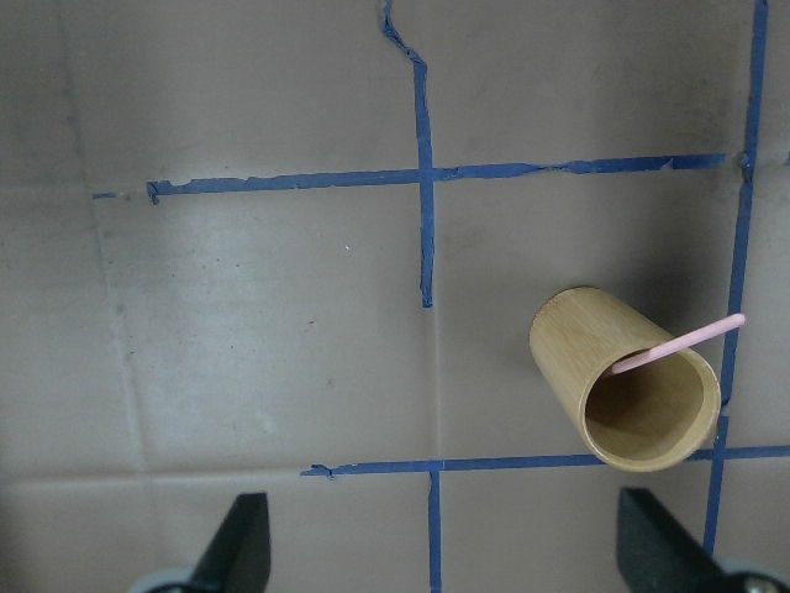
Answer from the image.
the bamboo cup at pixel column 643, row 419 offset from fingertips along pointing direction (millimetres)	217
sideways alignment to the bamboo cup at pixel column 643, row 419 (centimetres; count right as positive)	15
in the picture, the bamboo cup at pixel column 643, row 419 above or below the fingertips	above
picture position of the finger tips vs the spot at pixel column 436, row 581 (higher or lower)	higher
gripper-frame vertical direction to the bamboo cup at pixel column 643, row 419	down
